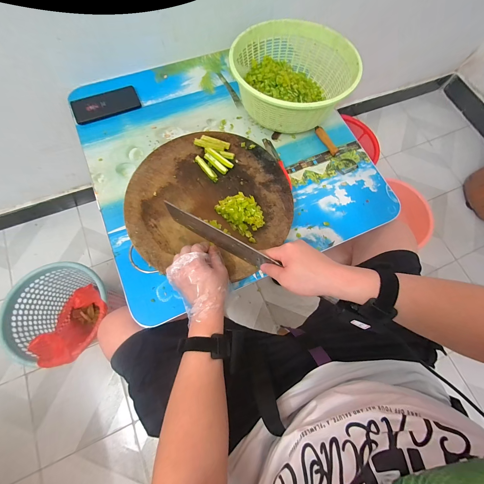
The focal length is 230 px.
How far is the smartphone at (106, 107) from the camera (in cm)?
58.2
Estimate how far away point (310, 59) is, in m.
0.50
